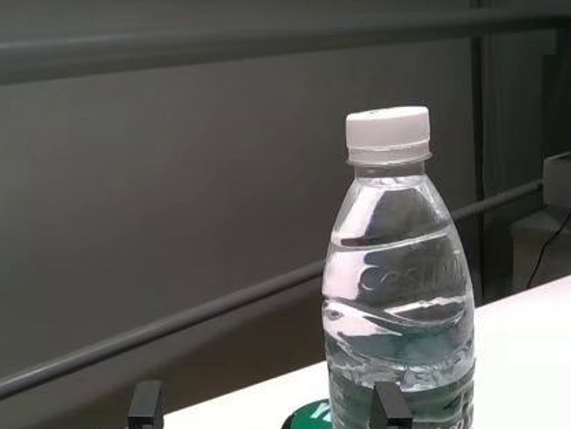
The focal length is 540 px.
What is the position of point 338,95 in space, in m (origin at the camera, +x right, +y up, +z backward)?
(0.098, 0.223, -1.038)

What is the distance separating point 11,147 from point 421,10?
83.2 centimetres

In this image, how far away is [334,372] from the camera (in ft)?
0.748

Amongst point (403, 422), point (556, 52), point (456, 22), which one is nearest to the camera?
point (403, 422)

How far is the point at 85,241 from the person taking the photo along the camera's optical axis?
78.1cm

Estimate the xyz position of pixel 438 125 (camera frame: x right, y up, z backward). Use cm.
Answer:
(33.3, 19.3, -122.1)

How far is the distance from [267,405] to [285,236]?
0.597 meters

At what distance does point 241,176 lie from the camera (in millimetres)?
931

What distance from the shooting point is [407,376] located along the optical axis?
21.1cm

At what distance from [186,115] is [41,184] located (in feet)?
0.821

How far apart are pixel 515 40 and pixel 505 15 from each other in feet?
1.158

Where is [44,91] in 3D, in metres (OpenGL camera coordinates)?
(-0.332, 0.170, -0.723)

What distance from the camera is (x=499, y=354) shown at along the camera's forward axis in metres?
0.470

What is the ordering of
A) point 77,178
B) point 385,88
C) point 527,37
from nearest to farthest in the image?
point 77,178
point 385,88
point 527,37

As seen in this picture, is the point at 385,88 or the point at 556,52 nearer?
the point at 385,88

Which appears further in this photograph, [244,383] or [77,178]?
[244,383]

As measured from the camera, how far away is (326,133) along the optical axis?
3.384 ft

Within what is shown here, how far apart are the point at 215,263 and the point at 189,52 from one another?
39.9 centimetres

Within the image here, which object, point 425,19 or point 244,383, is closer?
point 425,19

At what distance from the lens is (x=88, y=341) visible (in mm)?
802

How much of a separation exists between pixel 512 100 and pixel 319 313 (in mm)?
728

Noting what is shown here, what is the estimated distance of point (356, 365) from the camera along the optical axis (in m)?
0.217

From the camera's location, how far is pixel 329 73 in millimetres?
1018
